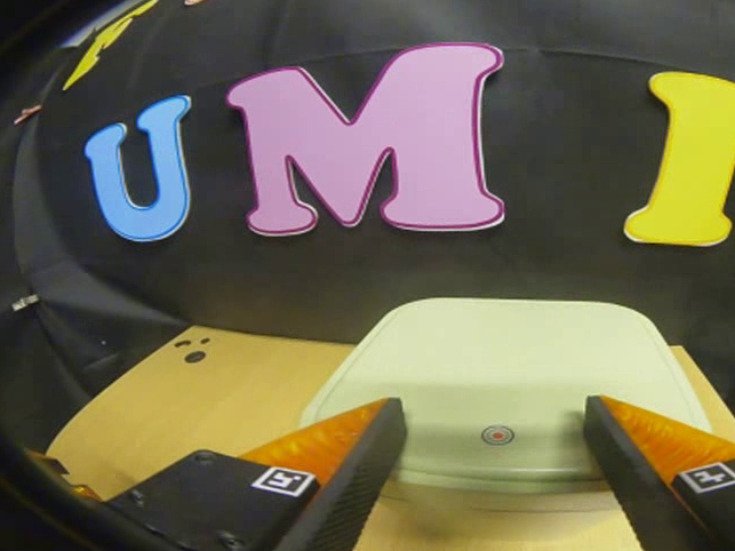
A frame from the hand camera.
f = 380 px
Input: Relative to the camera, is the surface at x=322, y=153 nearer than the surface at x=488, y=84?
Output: nope
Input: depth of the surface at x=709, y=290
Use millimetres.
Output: 368 mm
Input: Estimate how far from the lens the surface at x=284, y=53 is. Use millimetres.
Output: 386 mm
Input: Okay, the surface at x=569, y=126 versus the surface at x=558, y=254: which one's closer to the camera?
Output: the surface at x=569, y=126
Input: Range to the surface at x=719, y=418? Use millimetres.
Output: 291 mm
